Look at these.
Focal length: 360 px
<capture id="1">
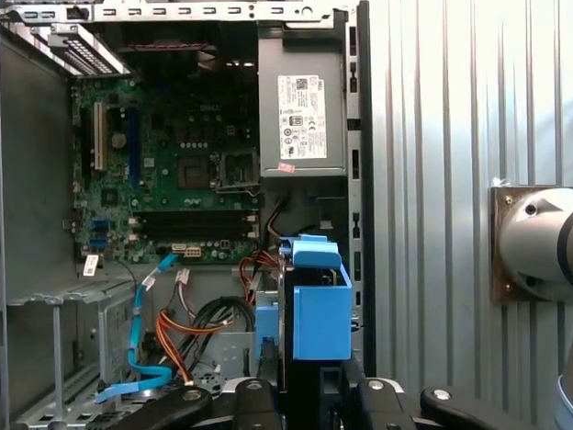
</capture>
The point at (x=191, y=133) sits 47 cm from the camera.
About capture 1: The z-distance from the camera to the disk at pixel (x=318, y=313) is 12 cm.
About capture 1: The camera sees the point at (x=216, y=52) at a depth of 35 cm.
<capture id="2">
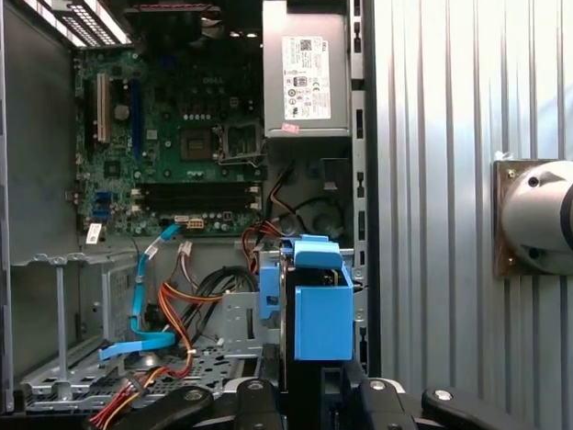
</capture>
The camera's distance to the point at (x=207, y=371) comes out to 40 cm.
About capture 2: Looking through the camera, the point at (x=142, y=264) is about 42 cm away.
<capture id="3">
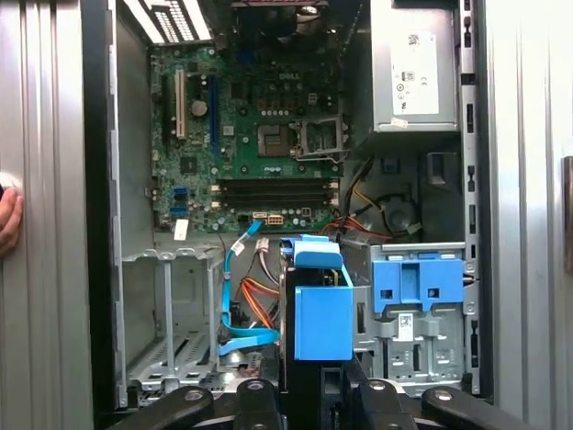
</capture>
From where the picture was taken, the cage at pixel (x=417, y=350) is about 33 cm away.
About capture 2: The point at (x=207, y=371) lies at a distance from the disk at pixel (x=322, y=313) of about 34 cm.
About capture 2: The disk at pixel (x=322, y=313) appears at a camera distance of 12 cm.
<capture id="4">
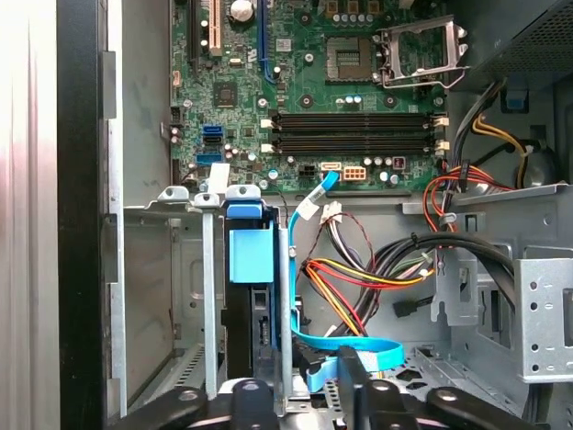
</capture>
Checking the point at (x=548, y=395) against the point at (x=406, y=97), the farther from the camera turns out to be the point at (x=406, y=97).
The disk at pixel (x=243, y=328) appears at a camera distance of 18 cm.
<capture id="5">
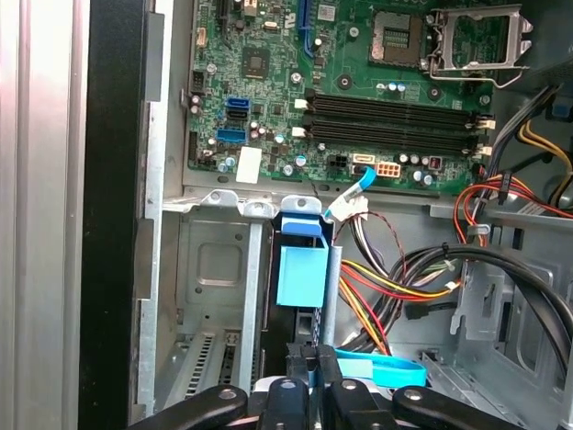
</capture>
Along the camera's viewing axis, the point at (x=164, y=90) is 14 cm out.
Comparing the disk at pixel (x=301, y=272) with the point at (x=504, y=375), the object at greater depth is the point at (x=504, y=375).
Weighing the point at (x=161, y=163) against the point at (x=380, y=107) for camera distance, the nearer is the point at (x=161, y=163).
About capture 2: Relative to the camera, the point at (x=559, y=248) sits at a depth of 42 cm.
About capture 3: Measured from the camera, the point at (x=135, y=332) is 40 cm away.
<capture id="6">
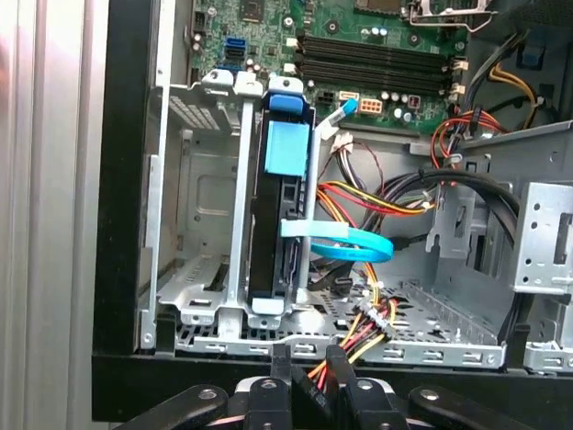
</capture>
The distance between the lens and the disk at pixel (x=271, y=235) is 19 cm.
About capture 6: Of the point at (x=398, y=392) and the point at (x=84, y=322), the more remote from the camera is the point at (x=84, y=322).
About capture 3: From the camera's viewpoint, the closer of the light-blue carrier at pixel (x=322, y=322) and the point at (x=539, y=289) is the light-blue carrier at pixel (x=322, y=322).
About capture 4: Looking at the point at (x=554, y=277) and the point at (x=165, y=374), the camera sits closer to the point at (x=554, y=277).
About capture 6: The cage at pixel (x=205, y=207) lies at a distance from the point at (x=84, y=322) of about 16 cm.
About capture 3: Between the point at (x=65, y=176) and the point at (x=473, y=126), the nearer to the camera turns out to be the point at (x=473, y=126).
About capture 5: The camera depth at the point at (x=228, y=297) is 31 cm.
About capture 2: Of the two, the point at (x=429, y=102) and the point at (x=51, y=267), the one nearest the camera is the point at (x=51, y=267).
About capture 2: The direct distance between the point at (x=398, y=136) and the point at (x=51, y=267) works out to 47 cm.
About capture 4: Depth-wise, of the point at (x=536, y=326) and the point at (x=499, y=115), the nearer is the point at (x=536, y=326).
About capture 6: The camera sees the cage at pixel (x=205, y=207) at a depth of 34 cm.
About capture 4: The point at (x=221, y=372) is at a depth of 18 cm.
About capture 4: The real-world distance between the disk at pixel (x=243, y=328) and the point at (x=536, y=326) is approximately 14 cm.
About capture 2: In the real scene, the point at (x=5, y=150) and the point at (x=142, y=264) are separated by 17 cm, point to point.
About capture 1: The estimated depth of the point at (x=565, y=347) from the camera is 50 cm.
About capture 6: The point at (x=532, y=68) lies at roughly 35 cm from the camera.
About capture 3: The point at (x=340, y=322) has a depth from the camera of 12 cm.
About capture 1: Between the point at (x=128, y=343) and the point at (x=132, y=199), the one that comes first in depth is the point at (x=128, y=343).
